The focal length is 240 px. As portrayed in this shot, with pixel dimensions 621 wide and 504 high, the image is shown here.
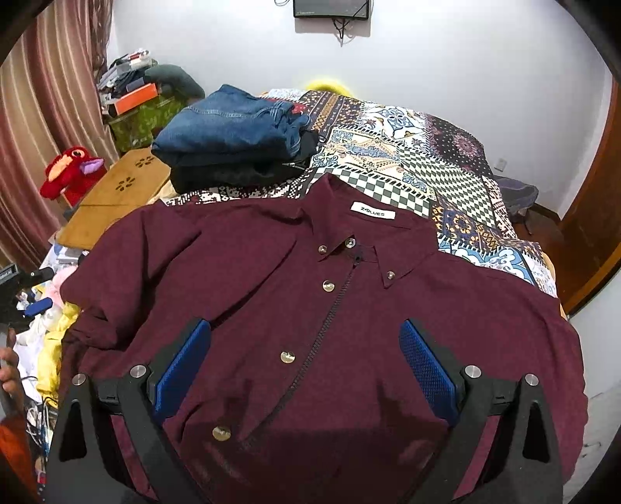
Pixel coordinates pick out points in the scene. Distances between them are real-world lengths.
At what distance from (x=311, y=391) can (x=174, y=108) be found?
1775 mm

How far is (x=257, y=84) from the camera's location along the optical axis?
1196 millimetres

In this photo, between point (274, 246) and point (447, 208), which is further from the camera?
point (447, 208)

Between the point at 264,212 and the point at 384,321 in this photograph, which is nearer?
the point at 384,321

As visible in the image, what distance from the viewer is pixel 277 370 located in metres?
0.183

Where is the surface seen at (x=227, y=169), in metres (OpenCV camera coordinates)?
(-0.122, -0.142, 0.356)

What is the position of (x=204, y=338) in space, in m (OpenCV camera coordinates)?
(-0.045, 0.036, 0.098)

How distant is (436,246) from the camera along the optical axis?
0.931 feet

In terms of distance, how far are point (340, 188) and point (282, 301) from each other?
19.6cm

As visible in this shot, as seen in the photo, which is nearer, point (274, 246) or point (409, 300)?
point (409, 300)

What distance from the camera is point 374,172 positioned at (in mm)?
380

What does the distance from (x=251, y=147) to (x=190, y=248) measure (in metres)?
0.167

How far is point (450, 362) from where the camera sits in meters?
0.071

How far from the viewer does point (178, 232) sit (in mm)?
276

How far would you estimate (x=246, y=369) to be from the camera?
0.180 m

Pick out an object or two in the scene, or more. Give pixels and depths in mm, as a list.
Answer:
- maroon shirt (311, 310): 229 mm
- bed (458, 163): 526 mm

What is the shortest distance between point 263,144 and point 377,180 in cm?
19.1

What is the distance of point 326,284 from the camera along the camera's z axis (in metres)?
0.252
